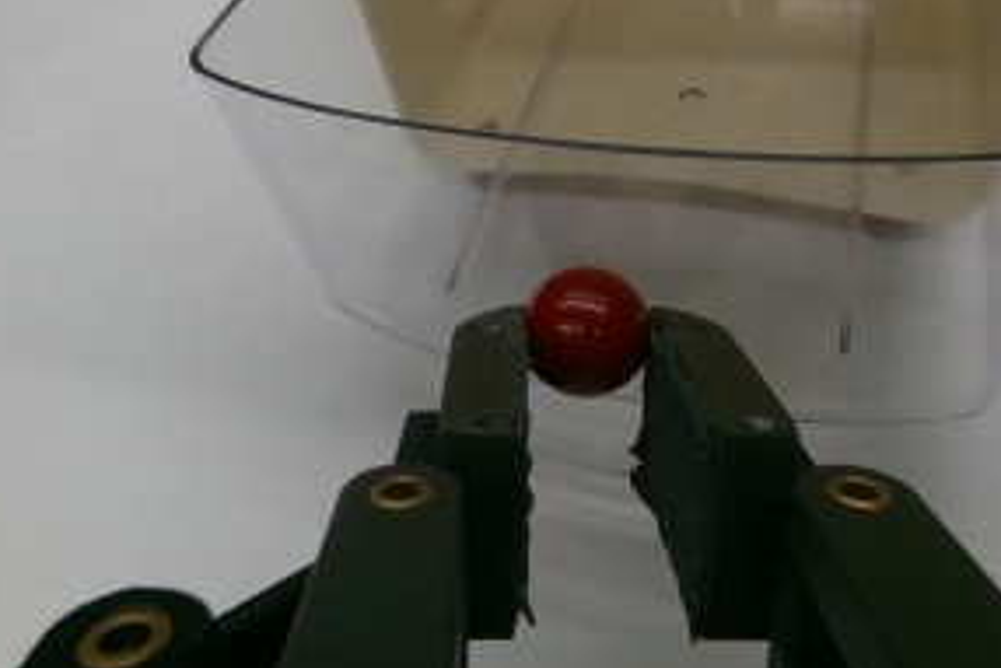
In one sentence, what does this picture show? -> A dark two-fingered gripper is holding a glossy red ball in front of a clear plastic container on a pale surface.
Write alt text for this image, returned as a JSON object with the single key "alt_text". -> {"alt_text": "A dark robotic gripper pinching a shiny red ball beside a clear plastic container on a pale surface"}
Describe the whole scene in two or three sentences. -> A dark gripper holds a shiny red ball between the tips of its two fingers. Just beyond it is a clear plastic container with a dark rim, with a cream-coloured area showing through it. The surface around them is plain and whitish-grey.
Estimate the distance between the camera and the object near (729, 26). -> ~22 cm
